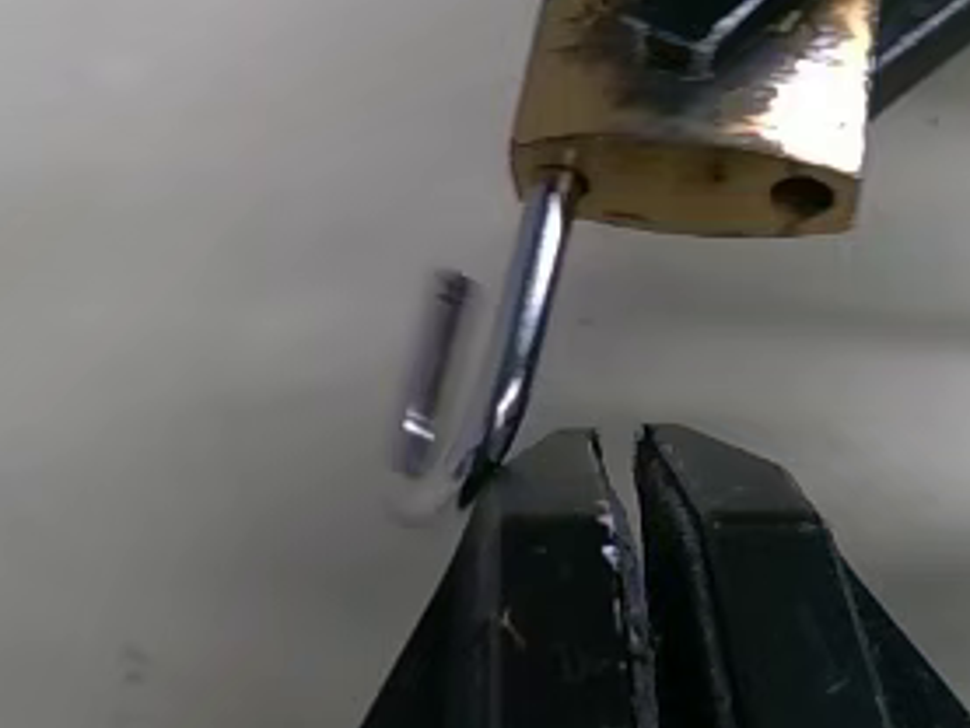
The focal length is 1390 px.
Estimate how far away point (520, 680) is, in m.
0.07
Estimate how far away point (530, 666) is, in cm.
6.8
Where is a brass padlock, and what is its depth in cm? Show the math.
Position in the image: (751, 152)
Endpoints: (537, 42), (867, 121)
Span in pixels = √((867 − 537)² + (121 − 42)²) = 339 px
Real span ≈ 2.3 cm
Depth = focal length × real span / span in pixels = 1390 × 2.3 / 339 = 9.4 cm
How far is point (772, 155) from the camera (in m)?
0.09
